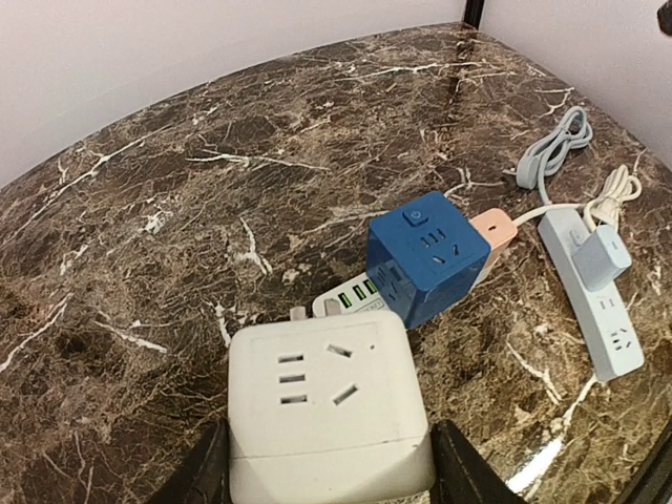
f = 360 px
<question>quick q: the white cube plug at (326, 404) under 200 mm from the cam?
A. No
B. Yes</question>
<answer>B.</answer>
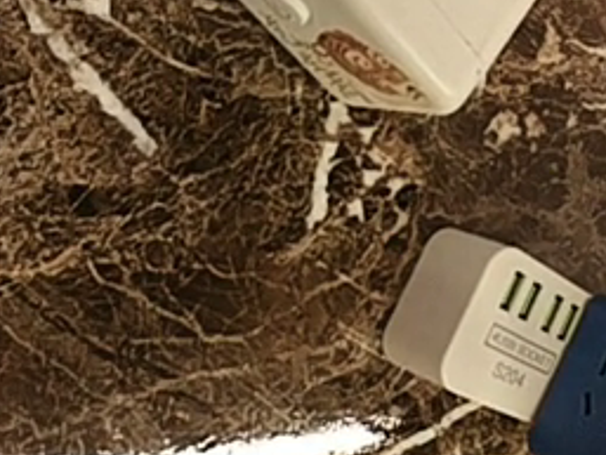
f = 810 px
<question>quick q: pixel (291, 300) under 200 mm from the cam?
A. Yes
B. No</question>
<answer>B.</answer>
